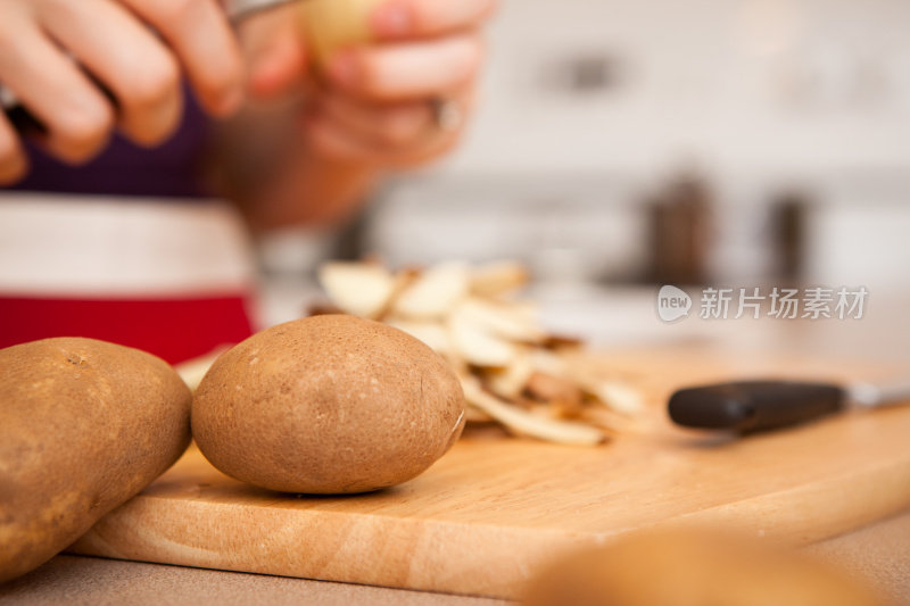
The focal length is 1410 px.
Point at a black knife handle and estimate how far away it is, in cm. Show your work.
Pixel: (754, 404)
Endpoints: (668, 411), (845, 399)
Span in pixels = √((845 − 668)² + (411 − 399)²) = 177 px
Real span ≈ 9.5 cm
Distance from the camera = focal length × real span / span in pixels = 1410 × 9.5 / 177 = 75.7 cm
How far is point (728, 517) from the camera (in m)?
0.62
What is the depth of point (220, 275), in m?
1.10
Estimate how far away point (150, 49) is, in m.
0.76
